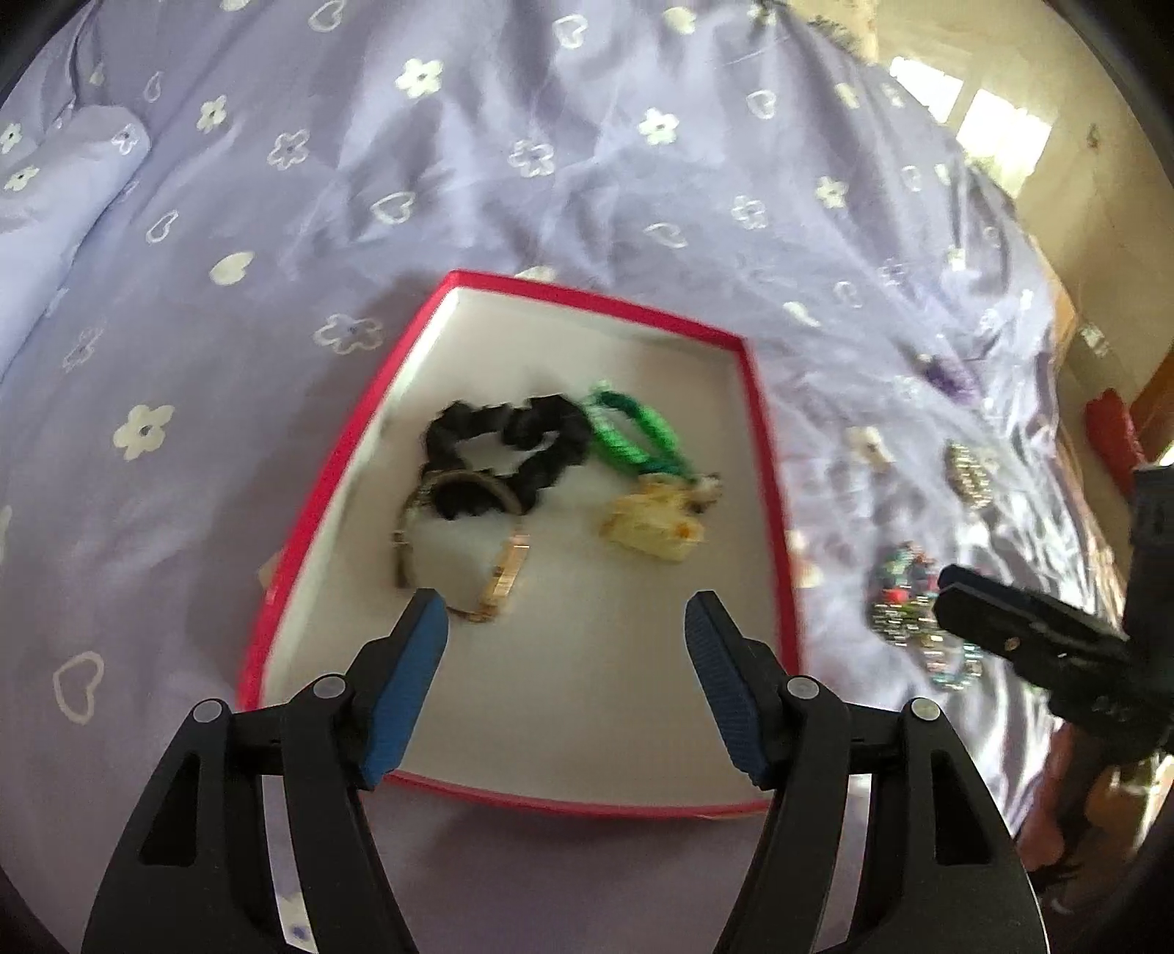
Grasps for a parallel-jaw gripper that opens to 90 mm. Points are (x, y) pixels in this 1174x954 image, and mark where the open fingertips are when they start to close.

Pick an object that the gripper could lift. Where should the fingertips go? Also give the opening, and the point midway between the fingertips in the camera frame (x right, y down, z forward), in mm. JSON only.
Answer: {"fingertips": [[632, 484], [677, 578]], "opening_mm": 53, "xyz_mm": [41, 21, 210]}

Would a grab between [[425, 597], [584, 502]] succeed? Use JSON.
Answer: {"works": false, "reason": "blocked"}

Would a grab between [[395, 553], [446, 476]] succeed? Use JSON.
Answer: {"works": false, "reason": "slips"}

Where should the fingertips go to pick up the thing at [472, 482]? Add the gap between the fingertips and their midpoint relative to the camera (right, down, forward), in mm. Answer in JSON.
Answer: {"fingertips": [[409, 456], [453, 568]], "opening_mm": 64, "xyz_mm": [-61, 11, 196]}

